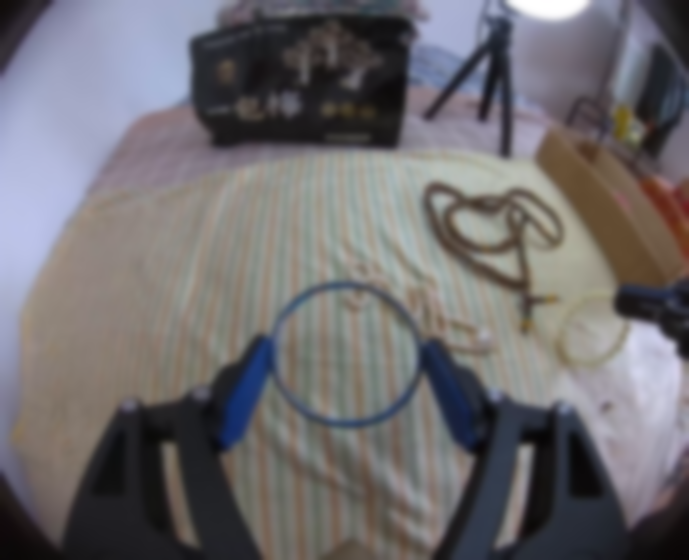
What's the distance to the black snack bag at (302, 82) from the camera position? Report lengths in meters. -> Roughly 0.216 meters.
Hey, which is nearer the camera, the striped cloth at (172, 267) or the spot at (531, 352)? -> The spot at (531, 352).
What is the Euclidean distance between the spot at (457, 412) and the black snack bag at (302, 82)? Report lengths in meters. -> Roughly 0.288 meters.
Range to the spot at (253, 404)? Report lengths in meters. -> Roughly 0.087 meters.
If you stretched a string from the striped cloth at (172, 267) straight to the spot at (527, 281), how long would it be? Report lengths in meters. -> Roughly 0.266 meters.
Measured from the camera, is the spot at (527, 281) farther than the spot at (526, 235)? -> No.
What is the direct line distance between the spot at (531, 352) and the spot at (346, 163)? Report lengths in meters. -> Roughly 0.224 meters.
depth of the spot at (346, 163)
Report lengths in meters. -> Roughly 0.238 meters.
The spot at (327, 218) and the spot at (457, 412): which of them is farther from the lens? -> The spot at (327, 218).
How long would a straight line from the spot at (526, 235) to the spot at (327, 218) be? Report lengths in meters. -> Roughly 0.179 meters.
